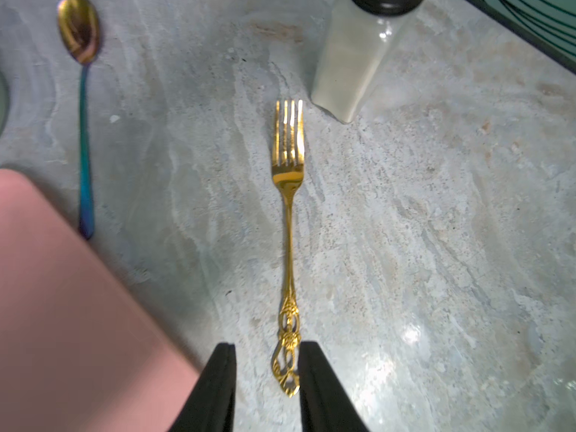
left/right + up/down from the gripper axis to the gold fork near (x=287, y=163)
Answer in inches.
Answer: Move the gripper 0.7 inches right and 0.9 inches up.
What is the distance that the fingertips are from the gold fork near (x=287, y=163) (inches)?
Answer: 5.8 inches in a straight line.
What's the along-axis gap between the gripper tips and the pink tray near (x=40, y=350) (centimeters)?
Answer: Roughly 6.2 centimeters ahead of the tips.
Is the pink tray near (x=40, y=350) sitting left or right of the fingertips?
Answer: For the pink tray near (x=40, y=350), it's left.
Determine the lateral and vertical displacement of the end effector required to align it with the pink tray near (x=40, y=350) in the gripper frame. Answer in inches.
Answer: To line the gripper up with the pink tray near (x=40, y=350) in its own frame, it should move 6.7 inches left and 3.4 inches down.
